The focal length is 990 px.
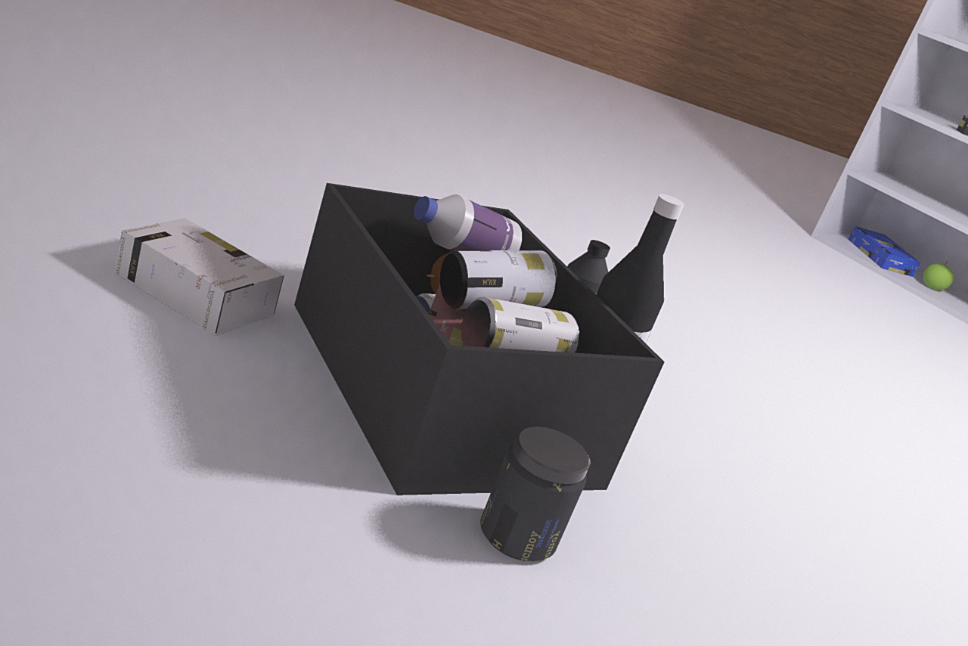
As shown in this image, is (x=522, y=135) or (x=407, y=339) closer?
(x=407, y=339)

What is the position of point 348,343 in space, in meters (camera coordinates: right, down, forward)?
(-0.151, 0.023, 1.104)

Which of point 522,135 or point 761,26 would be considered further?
point 761,26

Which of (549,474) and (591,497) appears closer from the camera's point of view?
(549,474)

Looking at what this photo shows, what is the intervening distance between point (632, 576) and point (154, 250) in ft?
2.123

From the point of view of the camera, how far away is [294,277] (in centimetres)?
133.4

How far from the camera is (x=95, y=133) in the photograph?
156.4cm

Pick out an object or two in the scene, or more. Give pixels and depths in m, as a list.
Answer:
- bottle (466, 225): 1.191 m

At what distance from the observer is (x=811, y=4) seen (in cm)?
354.2

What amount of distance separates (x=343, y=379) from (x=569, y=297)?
0.934ft

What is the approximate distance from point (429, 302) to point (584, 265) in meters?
0.293

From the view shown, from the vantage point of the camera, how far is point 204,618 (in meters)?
0.759

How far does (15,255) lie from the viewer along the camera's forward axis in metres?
1.151

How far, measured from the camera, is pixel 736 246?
2169mm

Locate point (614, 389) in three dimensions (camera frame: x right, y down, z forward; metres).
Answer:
(0.135, 0.069, 1.028)

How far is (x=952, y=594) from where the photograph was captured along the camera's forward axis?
1.145 meters

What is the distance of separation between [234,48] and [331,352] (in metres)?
1.395

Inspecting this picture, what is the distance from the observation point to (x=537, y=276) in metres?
1.124
